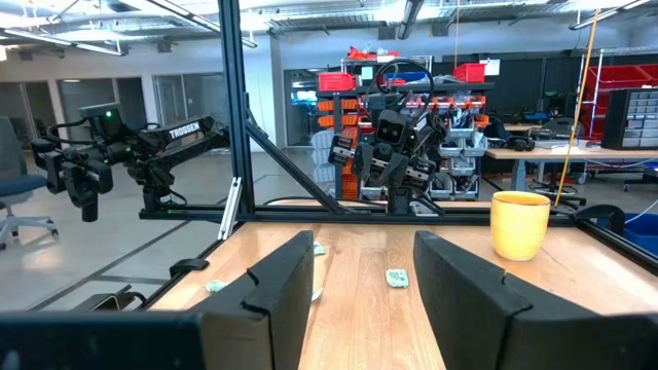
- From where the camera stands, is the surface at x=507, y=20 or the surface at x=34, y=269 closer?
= surface at x=34, y=269
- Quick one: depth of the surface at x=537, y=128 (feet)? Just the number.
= 8.6
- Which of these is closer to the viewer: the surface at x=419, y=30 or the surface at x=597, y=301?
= surface at x=597, y=301
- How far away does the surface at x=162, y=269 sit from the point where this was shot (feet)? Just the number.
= 8.1
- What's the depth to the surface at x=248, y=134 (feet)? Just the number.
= 2.5
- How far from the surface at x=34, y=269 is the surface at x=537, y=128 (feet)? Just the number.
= 13.3
